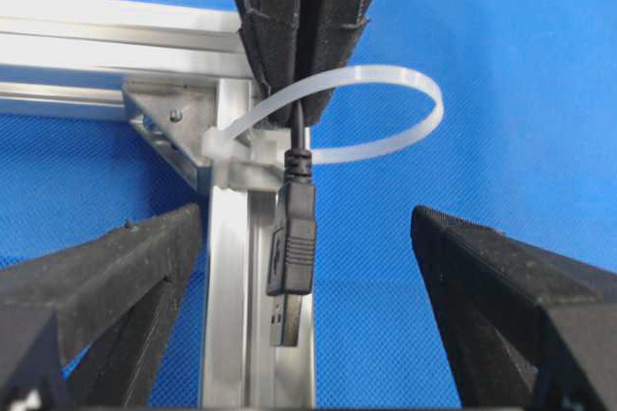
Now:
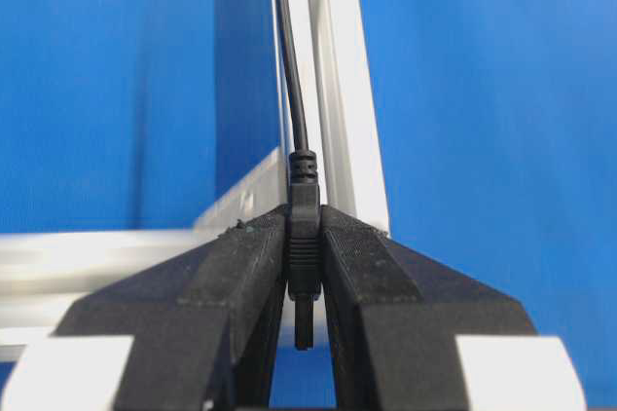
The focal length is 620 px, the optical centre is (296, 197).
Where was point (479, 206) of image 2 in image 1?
out of view
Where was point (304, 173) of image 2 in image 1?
moved
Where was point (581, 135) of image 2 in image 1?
out of view
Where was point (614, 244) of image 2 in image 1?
out of view
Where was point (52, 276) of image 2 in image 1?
out of view
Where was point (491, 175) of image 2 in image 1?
out of view
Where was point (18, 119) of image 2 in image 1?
out of view
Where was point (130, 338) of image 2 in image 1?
out of view
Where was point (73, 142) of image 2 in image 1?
out of view
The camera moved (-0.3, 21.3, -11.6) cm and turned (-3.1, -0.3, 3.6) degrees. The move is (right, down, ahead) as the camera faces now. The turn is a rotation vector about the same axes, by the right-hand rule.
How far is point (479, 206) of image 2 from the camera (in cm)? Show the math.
In image 1: out of view, so can't triangulate
Estimated depth ≈ 23.2 cm
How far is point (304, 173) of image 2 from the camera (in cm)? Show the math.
In image 1: it moved, so can't triangulate
Estimated depth ≈ 15.9 cm
